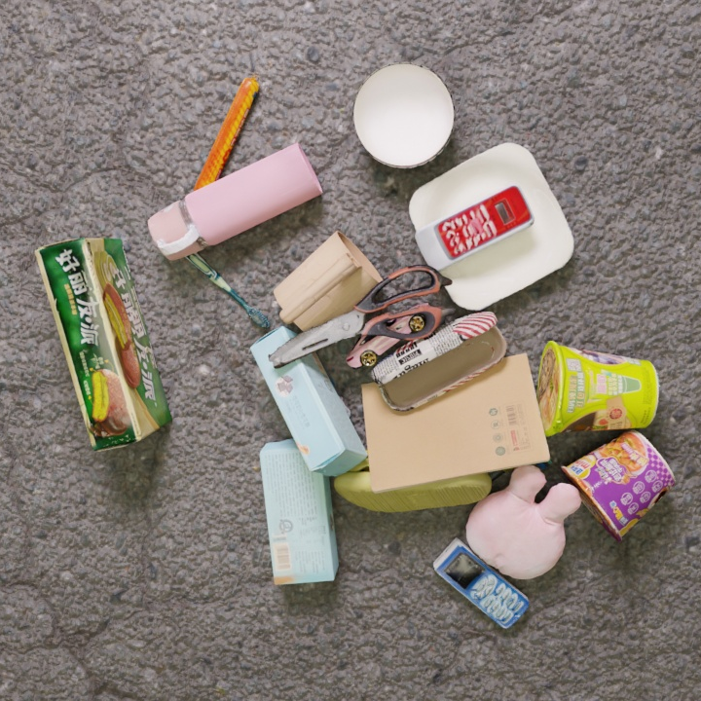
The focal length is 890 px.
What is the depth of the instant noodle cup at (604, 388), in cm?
104.7
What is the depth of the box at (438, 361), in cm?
104.9
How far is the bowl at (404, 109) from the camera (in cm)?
103.0
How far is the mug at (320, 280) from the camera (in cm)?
102.9
